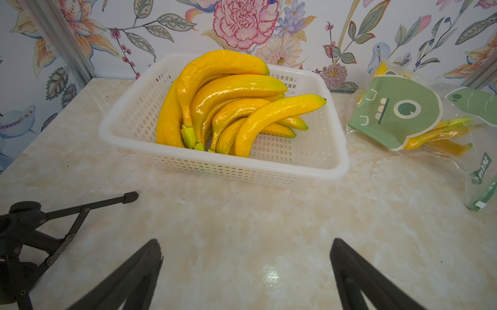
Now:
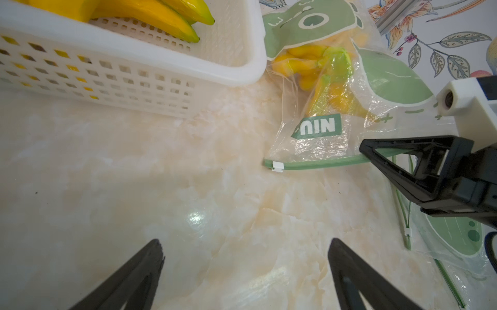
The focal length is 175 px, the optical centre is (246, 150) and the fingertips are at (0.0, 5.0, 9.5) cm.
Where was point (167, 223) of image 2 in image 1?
[289, 257]
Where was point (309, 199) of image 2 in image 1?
[402, 262]
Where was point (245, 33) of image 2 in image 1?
[333, 145]
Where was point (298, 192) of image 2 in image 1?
[388, 253]
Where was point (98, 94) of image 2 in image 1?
[249, 179]
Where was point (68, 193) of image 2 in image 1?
[242, 230]
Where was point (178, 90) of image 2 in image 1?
[287, 180]
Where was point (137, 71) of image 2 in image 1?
[272, 174]
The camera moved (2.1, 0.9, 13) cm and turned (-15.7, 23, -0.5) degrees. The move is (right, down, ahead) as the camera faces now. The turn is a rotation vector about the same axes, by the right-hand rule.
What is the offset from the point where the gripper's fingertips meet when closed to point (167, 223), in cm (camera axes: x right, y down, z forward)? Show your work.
Same point in image 1: (289, 257)
Lens distortion: small
Corrected for the turn = (289, 257) rotated by (15.7, -23, 0.5) degrees = (216, 198)
Parallax in x = 216 - 167 = 49 px
Pixels from centre = 216 - 246 = -30 px
Depth = (focal length · move right - pixels from centre · move ahead) / parallax = (175 · 2.1 - (-30) · 13) / 49 = (367.5 - (-390)) / 49 = 757.5 / 49 = 15.5 cm
Right of the camera ≈ -7.0 cm
Down from the camera ≈ 6.0 cm
Offset = (right, down, depth) - fingertips = (-7.0, 6.0, 15.5) - (0.0, 5.0, 9.5) = (-7.0, 1.0, 6.0) cm
Between the fingers? no
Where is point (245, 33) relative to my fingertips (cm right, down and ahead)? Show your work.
Same point in image 1: (333, 145)
Lens distortion: small, but non-square pixels can throw off triangulation
Depth by eye ≈ 14.7 cm
Right of the camera ≈ -0.1 cm
Down from the camera ≈ -9.3 cm
Offset = (right, down, depth) - fingertips = (-0.1, -9.3, 14.7) - (0.0, 5.0, 9.5) = (-0.1, -14.3, 5.2) cm
Between the fingers? no
